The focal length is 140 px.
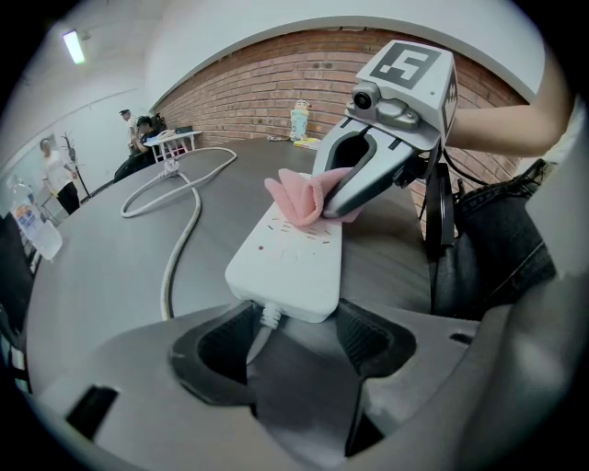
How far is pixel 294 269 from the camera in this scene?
0.336ft

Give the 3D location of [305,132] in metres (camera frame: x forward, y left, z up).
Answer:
(0.671, -0.051, 0.563)

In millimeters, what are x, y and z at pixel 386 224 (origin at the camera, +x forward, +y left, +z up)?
(208, -152, 16)

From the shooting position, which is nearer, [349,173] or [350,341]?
[350,341]

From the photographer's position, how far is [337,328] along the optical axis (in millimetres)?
92

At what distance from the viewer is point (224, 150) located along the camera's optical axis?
461 mm

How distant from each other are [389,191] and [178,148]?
7.204 ft

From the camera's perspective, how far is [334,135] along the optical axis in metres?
0.135

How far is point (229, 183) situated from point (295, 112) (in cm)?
64.0

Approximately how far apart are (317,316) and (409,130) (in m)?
0.172

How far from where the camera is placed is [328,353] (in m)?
0.083

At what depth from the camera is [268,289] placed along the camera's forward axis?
8.9 centimetres

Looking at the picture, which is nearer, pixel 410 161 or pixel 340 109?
pixel 410 161

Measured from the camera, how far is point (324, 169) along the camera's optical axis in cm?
13.7

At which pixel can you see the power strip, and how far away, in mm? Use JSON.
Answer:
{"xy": [289, 261], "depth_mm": 107}

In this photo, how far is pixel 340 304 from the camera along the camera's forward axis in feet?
0.291

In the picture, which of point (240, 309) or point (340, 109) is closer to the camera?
point (240, 309)

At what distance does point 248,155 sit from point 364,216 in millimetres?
401
